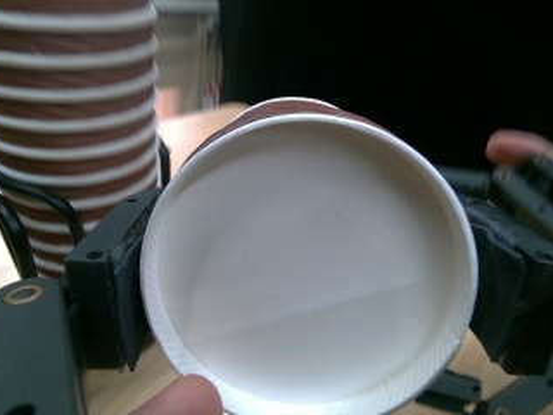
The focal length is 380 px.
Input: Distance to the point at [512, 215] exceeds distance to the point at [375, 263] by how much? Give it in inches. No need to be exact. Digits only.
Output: 4
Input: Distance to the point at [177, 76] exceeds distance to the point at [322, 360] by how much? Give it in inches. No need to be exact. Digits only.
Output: 69
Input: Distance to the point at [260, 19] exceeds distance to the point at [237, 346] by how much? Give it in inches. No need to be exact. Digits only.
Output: 55
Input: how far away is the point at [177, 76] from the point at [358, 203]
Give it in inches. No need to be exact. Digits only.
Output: 76
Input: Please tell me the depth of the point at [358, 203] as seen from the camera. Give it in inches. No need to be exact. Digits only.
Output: 3
